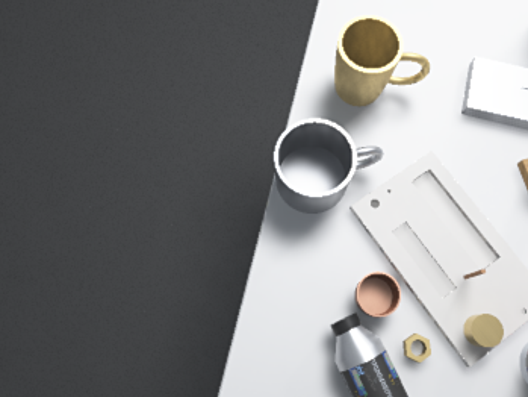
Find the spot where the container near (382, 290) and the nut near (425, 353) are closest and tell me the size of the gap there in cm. 3.3
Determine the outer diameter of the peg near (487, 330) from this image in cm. 3.3
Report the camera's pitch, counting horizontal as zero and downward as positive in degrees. 75
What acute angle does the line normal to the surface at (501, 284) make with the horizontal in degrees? 90
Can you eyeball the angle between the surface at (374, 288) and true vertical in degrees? 89
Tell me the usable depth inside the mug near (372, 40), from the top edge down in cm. 9.1
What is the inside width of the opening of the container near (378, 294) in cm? 4.3
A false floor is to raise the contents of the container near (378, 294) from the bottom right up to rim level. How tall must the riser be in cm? 2.8
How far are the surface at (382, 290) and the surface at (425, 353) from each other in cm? 7.9
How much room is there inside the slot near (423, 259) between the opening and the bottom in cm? 0.4
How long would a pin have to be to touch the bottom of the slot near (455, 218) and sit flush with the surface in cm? 0.8
